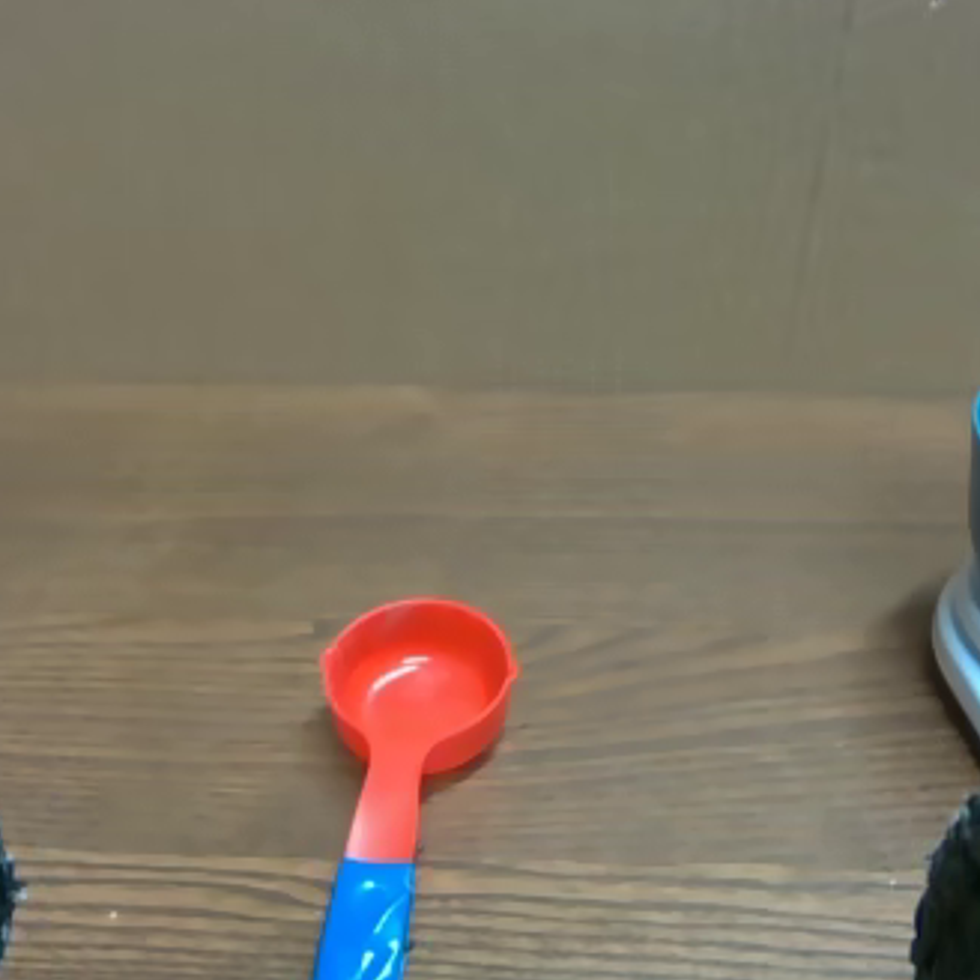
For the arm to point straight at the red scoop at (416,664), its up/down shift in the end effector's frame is 131 millimeters down.
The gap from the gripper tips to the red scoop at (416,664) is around 260 millimeters.
